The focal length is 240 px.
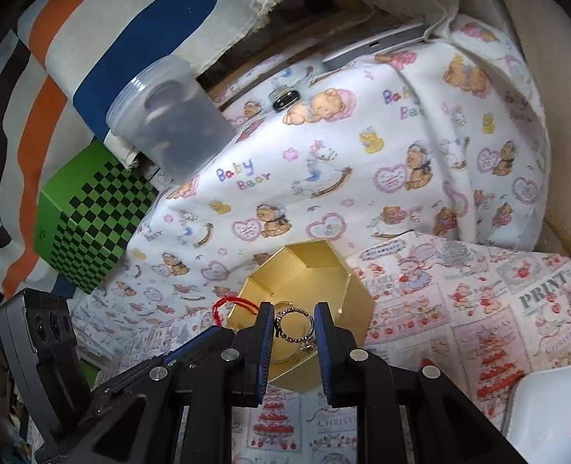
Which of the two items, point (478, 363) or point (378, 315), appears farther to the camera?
point (378, 315)

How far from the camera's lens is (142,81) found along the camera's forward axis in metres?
0.14

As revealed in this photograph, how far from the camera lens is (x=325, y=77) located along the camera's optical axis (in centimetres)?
14.2

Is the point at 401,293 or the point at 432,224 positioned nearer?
the point at 401,293

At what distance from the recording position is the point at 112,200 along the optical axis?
23.9 cm

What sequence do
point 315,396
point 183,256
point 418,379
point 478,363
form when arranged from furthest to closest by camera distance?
1. point 183,256
2. point 315,396
3. point 478,363
4. point 418,379

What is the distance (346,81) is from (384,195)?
0.09 m

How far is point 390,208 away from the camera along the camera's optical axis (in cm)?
18.9

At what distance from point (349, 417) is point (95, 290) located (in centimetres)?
43.0

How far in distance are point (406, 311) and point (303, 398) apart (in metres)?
0.10

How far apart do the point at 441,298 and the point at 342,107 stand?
0.15m

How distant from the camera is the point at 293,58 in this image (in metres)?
0.20

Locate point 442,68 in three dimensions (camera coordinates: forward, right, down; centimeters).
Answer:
(10.2, 9.9, -10.9)

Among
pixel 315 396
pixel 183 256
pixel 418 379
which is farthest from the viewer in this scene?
pixel 183 256

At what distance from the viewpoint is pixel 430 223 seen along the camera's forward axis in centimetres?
19.4

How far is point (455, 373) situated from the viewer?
10.3 cm

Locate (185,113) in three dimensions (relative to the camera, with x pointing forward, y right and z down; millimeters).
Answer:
(169, -83, -99)

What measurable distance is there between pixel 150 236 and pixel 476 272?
31.0cm

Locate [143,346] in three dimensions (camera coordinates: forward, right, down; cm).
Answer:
(35.4, -27.0, 20.9)

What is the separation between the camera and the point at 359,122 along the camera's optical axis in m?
0.14

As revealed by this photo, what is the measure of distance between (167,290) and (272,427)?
0.23 metres

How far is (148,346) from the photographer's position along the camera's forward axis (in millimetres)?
340

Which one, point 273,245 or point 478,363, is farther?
point 273,245
